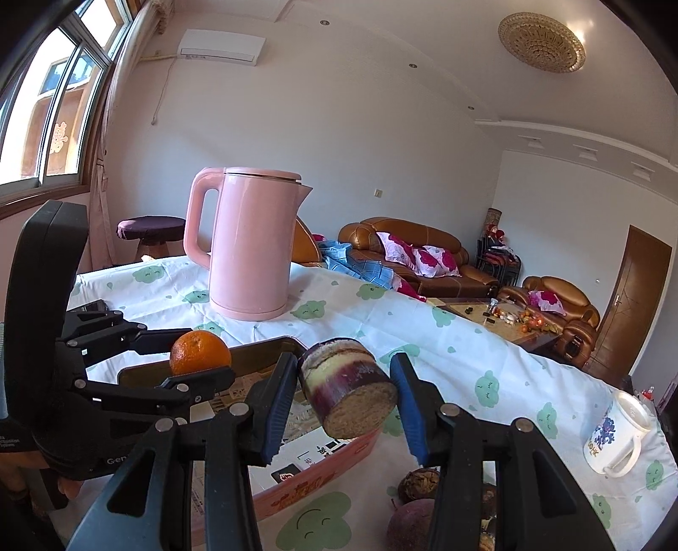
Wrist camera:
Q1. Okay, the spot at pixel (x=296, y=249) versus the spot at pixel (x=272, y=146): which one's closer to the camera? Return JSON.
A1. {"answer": "spot at pixel (x=296, y=249)"}

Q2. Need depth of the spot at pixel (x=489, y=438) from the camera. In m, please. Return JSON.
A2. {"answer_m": 0.06}

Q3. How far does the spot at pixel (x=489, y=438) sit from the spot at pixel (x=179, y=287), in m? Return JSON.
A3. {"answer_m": 0.50}

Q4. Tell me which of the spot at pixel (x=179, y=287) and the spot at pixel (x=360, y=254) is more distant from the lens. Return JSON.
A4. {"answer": "spot at pixel (x=360, y=254)"}

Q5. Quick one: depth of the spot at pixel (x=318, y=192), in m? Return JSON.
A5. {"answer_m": 2.55}

